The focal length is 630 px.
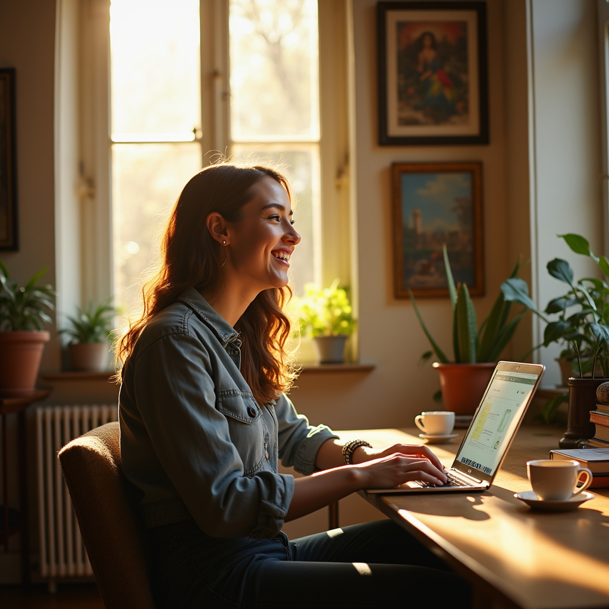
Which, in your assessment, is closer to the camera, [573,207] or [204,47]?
[573,207]

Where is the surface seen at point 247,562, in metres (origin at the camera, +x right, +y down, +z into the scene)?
(-0.10, 0.48, 1.16)

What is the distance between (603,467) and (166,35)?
2.91m

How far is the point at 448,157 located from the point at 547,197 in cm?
51

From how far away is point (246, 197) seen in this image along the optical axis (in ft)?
4.85

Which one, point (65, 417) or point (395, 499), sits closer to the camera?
point (395, 499)

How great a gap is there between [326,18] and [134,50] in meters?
0.99

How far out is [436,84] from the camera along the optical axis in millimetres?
2941

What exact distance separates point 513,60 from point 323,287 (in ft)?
4.50

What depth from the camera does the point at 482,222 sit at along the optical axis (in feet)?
9.64

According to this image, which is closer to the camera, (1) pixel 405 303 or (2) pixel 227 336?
(2) pixel 227 336

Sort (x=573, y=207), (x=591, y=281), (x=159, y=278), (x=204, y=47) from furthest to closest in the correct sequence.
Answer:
(x=204, y=47), (x=573, y=207), (x=591, y=281), (x=159, y=278)

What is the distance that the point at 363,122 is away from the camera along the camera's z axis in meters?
2.93

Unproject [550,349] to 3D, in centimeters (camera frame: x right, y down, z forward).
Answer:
(102, 19, 262)

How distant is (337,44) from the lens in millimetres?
3201

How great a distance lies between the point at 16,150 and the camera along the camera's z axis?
2.95 metres

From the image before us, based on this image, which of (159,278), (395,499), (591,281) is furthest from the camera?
(591,281)

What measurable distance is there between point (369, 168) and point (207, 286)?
5.51 feet

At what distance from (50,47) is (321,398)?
6.78 ft

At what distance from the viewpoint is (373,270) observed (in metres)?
2.93

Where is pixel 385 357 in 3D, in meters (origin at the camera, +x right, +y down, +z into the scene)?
(0.38, 0.24, 2.93)

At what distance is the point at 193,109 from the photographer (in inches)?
127

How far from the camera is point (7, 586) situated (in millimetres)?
2852
